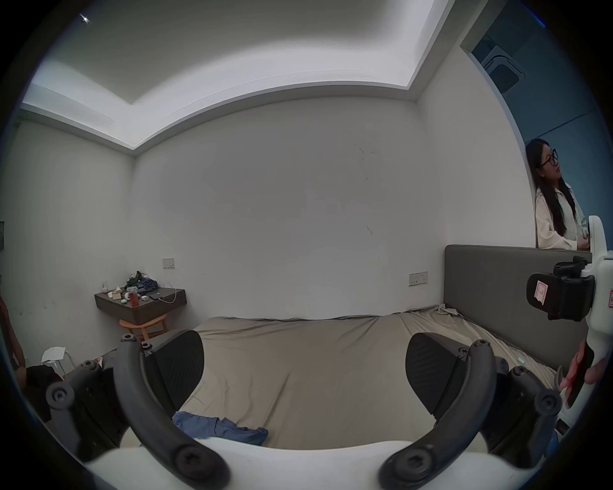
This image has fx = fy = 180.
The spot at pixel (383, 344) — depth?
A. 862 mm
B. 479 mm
A.
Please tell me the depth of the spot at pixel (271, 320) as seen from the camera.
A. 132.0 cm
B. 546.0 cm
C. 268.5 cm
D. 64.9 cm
A.
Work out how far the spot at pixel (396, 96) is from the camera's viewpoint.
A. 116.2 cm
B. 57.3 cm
A.
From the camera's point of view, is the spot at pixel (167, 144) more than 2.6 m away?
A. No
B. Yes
A.
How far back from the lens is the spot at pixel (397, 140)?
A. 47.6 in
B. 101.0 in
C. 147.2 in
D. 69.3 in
A.
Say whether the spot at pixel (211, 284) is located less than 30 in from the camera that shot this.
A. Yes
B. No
B.
